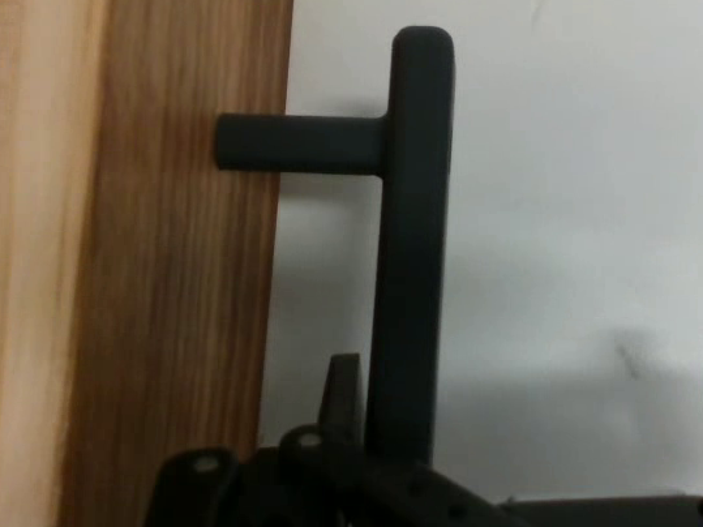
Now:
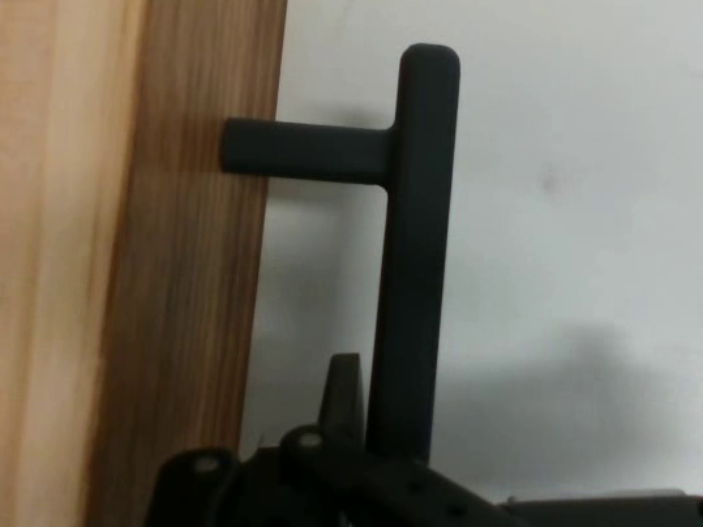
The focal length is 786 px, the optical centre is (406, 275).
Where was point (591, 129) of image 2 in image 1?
out of view
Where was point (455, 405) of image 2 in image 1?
[697, 425]
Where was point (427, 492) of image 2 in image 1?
on the gripper
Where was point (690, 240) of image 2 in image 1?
out of view
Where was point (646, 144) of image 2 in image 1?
out of view
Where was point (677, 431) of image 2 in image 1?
out of view
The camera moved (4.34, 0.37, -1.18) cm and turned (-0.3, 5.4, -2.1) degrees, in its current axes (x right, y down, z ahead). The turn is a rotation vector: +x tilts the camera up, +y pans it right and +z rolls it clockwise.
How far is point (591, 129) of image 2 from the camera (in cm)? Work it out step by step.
Same point in image 1: out of view, so can't triangulate
Depth by eye ≈ 25.0 cm
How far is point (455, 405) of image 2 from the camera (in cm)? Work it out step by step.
Same point in image 1: (697, 425)
Lens distortion: small
Corrected for the turn = (697, 425) rotated by (0.3, -5.4, 2.1) degrees = (610, 425)
Disparity in x = 610 - 455 = 155 px
Pixels from centre = 610 - 406 = 204 px
Depth = (focal length × move right - pixels from centre × move ahead) / disparity = (786 × 4.34 - 204 × (-1.18)) / 155 = (3411.24 - (-240.72)) / 155 = 3651.96 / 155 = 23.6 cm
